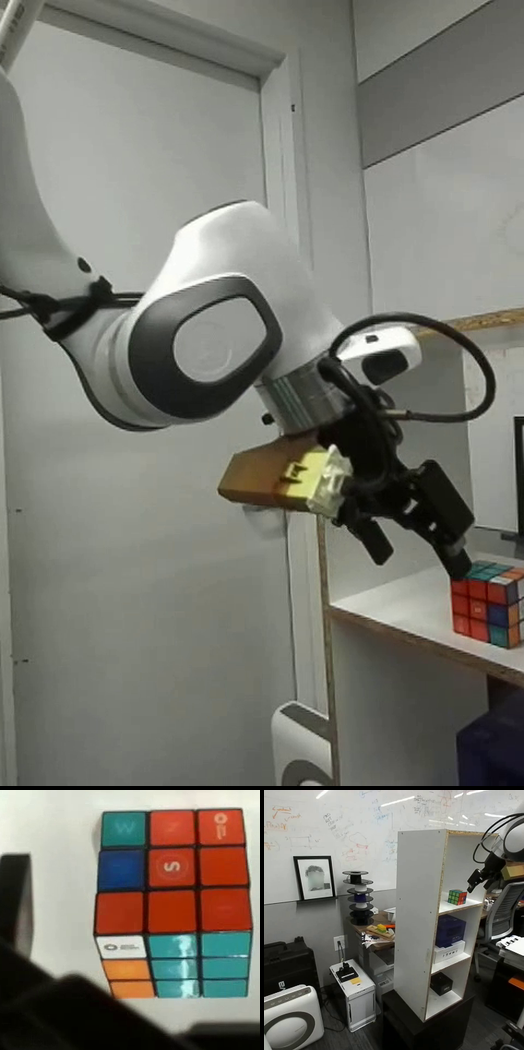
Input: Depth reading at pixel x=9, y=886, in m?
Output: Roughly 0.135 m
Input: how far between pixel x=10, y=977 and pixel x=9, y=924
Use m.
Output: Roughly 0.023 m
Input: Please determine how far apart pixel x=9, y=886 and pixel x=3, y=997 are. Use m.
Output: Roughly 0.043 m
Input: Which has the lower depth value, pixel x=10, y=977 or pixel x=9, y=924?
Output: Pixel x=10, y=977
